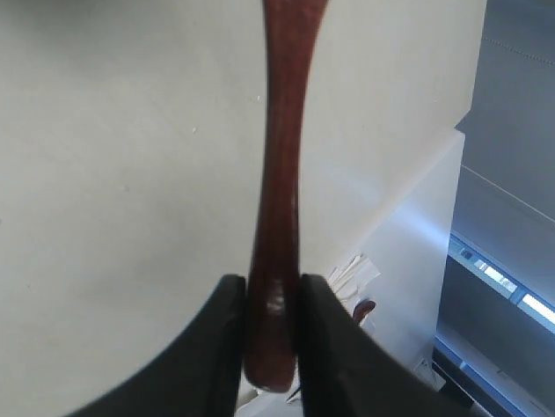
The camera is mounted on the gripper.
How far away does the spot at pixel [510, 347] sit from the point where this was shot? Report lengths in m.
approx. 2.301 m
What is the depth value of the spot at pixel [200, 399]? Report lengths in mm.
approx. 64 mm
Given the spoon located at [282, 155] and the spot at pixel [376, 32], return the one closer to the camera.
the spoon located at [282, 155]
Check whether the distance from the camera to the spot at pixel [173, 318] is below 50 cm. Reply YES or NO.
YES
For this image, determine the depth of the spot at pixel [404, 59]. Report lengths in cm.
approx. 38.0 cm
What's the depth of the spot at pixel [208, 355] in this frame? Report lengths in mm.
approx. 78 mm
